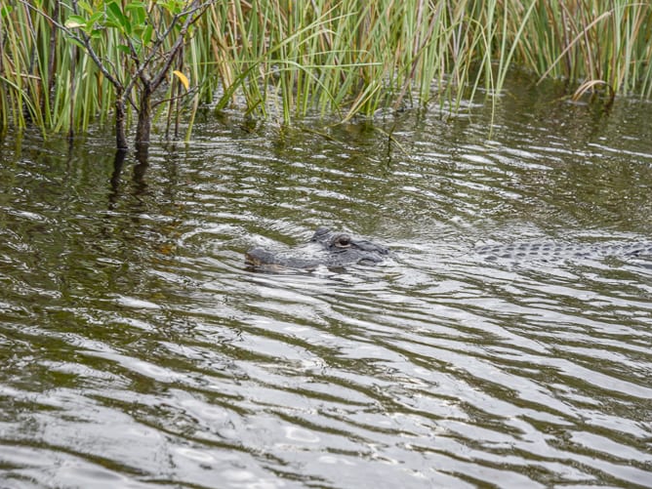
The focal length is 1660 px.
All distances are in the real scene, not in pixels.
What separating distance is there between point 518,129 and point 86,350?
1387 centimetres

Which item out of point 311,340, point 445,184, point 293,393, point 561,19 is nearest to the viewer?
point 293,393

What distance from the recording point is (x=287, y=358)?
291 inches

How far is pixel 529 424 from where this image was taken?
6.54 m

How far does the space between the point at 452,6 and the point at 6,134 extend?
29.4 feet

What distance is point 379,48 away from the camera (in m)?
17.8

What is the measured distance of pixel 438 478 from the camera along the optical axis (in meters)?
5.67

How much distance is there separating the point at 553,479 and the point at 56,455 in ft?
5.61

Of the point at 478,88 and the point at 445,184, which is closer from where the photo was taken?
the point at 445,184

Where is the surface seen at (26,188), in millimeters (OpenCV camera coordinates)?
(-2265, -421, 12552)

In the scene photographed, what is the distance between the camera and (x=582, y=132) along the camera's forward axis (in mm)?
20437

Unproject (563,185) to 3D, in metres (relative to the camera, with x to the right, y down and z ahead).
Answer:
(2.25, -0.55, 15.69)

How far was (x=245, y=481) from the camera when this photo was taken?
5409 mm

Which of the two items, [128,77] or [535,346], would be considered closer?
[535,346]

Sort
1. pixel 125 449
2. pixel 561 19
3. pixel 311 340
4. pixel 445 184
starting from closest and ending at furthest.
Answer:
1. pixel 125 449
2. pixel 311 340
3. pixel 445 184
4. pixel 561 19

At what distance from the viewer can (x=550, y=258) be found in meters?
11.5

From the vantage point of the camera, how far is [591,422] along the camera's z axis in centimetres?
662

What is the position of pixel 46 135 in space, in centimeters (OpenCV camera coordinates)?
(-267, -104, 1581)

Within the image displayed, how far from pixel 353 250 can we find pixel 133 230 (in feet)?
4.91

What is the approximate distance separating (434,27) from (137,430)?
1247 centimetres

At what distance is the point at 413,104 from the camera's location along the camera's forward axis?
860 inches

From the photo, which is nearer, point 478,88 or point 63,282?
point 63,282

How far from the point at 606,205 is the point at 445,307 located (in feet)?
19.0
